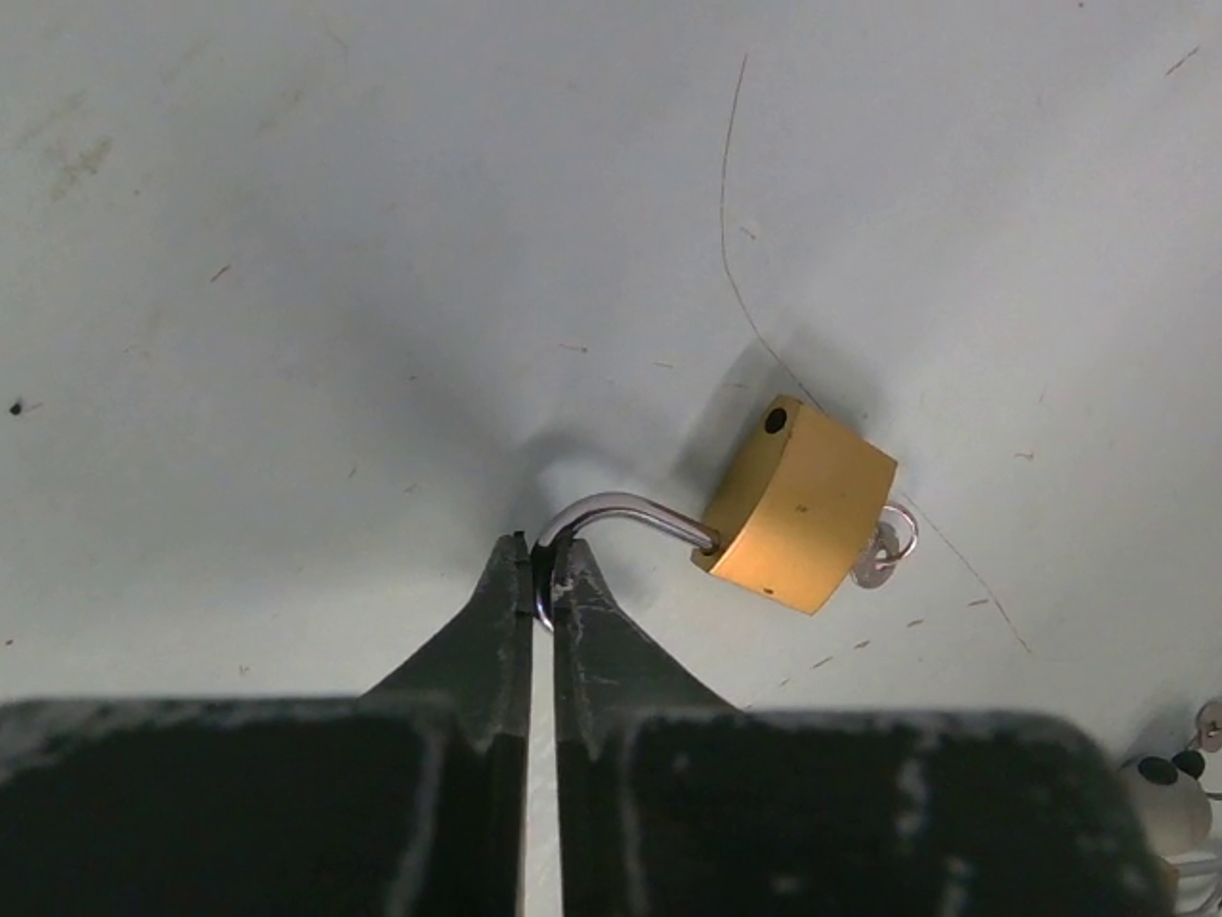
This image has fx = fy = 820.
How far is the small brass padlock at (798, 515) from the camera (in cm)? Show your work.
Actual span: about 3.5 cm
Edges: (756, 592), (847, 431)
Apparent span = sqrt((847 - 756)^2 + (592 - 431)^2) = 185 px
Distance from the camera = focal length * actual span / apparent span = 820 * 3.5 / 185 = 15.5 cm
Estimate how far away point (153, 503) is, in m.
0.129
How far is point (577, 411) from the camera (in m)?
0.149
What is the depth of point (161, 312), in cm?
12.2
